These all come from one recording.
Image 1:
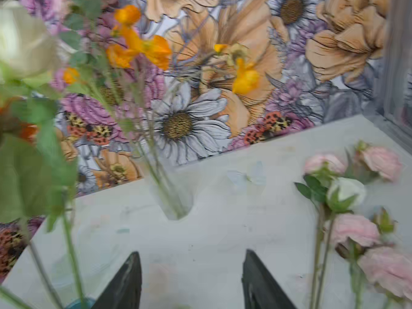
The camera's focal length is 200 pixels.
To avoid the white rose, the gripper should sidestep right.
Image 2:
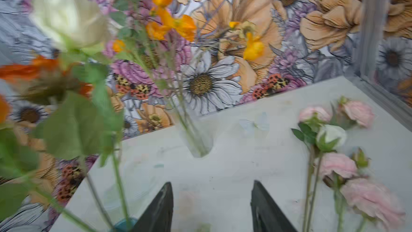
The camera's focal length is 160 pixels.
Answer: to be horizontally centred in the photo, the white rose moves right.
